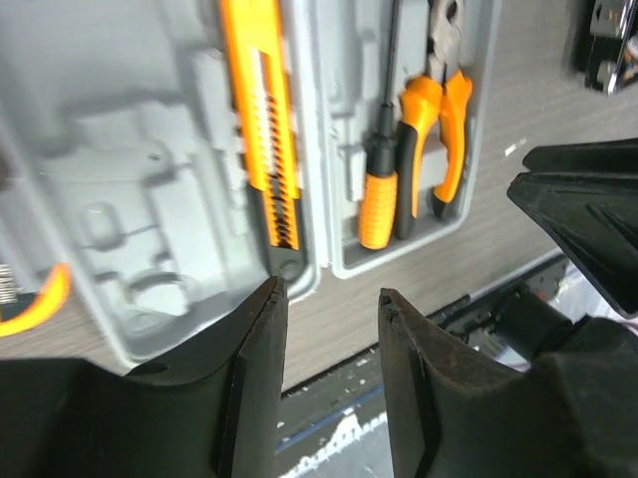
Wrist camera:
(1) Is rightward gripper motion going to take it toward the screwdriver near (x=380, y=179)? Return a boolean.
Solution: true
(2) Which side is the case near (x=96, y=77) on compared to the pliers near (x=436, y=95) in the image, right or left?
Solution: left
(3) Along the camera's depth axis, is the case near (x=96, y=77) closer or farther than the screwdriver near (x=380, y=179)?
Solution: closer
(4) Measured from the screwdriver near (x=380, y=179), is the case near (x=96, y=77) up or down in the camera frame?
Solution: up
